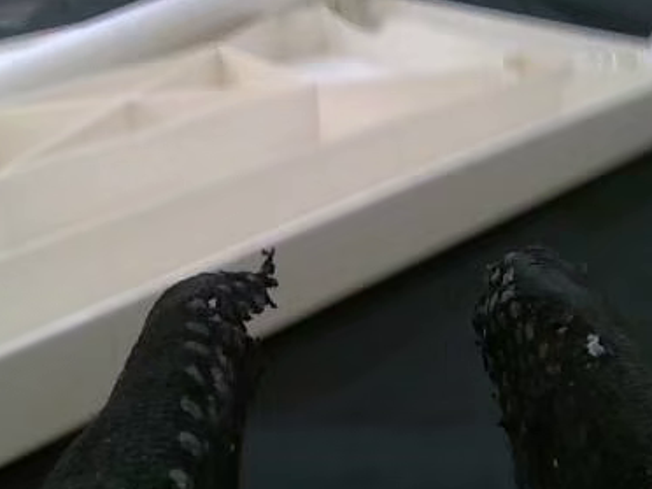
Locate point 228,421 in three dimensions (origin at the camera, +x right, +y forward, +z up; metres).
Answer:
(-0.010, 0.072, -0.018)

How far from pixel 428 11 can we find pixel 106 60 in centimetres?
17.3

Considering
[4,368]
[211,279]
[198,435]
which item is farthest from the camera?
[4,368]

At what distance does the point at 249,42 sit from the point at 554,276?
35.4 centimetres

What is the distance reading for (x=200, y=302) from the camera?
85mm

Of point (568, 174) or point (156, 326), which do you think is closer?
point (156, 326)

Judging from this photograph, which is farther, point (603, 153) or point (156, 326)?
point (603, 153)

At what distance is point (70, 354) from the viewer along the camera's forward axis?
162 mm

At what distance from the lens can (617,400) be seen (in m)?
0.067

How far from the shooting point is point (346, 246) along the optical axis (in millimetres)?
204

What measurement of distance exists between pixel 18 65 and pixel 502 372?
336 mm

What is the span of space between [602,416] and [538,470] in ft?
0.052

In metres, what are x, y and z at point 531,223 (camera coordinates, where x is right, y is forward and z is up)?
(0.074, 0.259, 0.007)

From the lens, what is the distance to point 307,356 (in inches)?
8.13

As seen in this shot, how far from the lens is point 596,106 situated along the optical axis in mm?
258

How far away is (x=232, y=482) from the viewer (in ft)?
0.239

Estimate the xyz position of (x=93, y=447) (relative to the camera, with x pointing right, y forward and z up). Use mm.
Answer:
(-21, 64, -18)

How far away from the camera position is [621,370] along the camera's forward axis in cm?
7.1

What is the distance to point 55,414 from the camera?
0.549 feet

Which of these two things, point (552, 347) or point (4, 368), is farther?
point (4, 368)

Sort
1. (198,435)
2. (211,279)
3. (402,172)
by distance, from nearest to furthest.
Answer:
(198,435) → (211,279) → (402,172)

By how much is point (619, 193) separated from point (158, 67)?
0.735 ft

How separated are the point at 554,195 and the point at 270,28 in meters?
0.223
